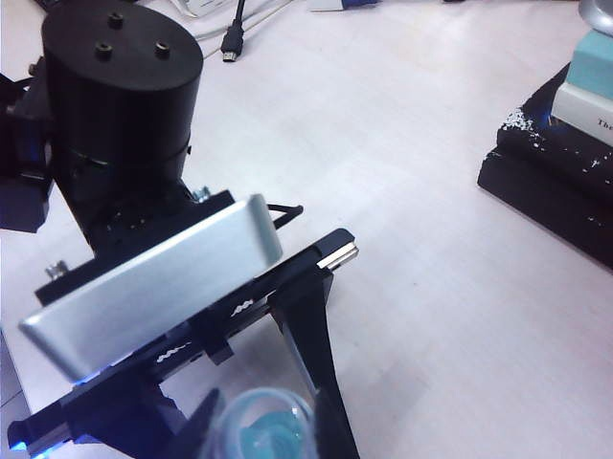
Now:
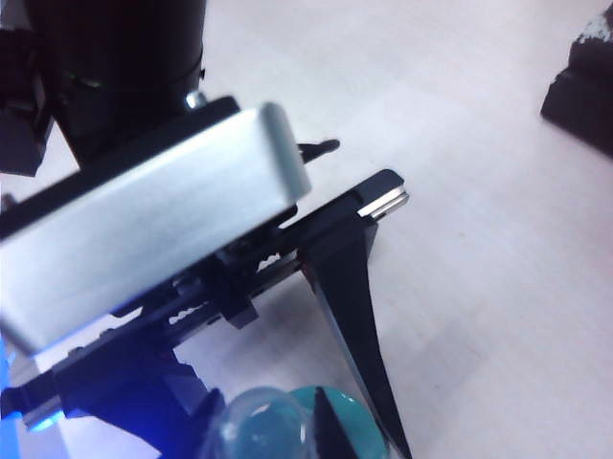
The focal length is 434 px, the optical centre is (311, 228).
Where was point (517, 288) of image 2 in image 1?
[459, 329]
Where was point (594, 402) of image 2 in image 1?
[522, 426]
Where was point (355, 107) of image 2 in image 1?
[324, 172]
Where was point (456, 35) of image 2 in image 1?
[409, 115]
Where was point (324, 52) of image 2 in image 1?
[298, 123]
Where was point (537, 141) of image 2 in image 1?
[475, 205]
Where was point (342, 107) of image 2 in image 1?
[313, 171]
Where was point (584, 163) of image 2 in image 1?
[512, 225]
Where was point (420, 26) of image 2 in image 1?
[380, 106]
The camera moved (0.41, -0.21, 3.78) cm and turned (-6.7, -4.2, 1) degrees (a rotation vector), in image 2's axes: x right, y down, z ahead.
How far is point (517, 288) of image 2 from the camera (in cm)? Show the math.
In image 1: (459, 329)
Lens distortion: small
Corrected for the turn = (459, 329) rotated by (6.7, 4.2, -1) degrees = (493, 276)
Parallax in x = 493 - 517 = -24 px
Pixels from centre = 493 - 311 = 182 px
Depth = (focal length · move right - pixels from centre · move ahead) / parallax = (434 · 0.41 - 182 · 3.78) / (-24) = (177.94 - 687.96) / (-24) = -510.02 / (-24) = 21.3 cm
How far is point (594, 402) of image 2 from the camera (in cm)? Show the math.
In image 1: (522, 426)
Lens distortion: small
Corrected for the turn = (522, 426) rotated by (6.7, 4.2, -1) degrees = (555, 370)
Parallax in x = 555 - 594 = -39 px
Pixels from centre = 555 - 311 = 244 px
Depth = (focal length · move right - pixels from centre · move ahead) / parallax = (434 · 0.41 - 244 · 3.78) / (-39) = (177.94 - 922.32) / (-39) = -744.38 / (-39) = 19.1 cm
